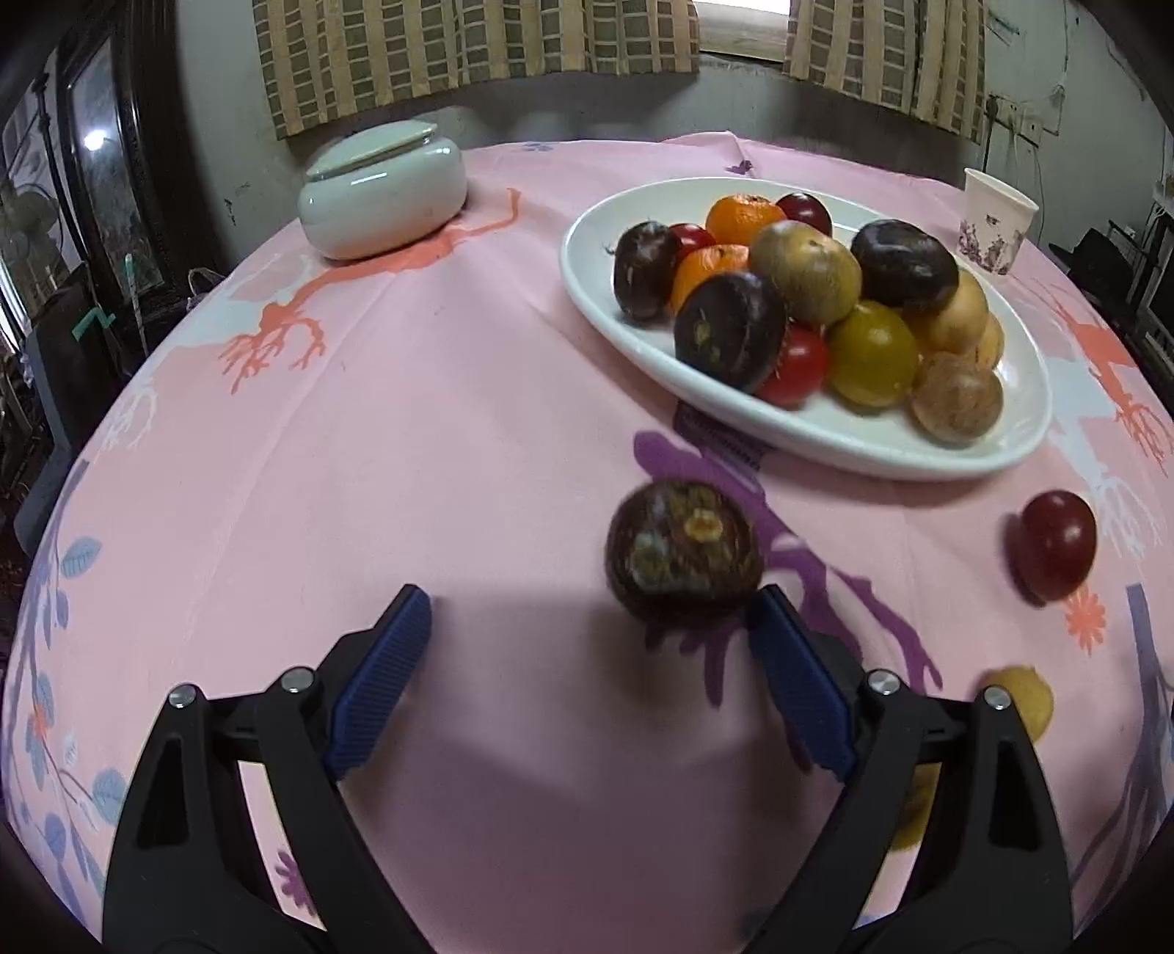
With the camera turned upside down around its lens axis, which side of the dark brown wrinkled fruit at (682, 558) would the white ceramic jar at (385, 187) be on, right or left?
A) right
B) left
A
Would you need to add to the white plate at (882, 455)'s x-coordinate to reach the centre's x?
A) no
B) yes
A
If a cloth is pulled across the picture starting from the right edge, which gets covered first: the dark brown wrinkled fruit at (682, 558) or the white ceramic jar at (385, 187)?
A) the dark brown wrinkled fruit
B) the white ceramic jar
A
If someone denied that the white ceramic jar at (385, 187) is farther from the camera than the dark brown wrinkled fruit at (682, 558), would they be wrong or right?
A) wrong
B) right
A
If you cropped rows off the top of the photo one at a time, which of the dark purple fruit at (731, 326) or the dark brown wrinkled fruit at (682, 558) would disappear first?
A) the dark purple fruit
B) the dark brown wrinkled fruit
A
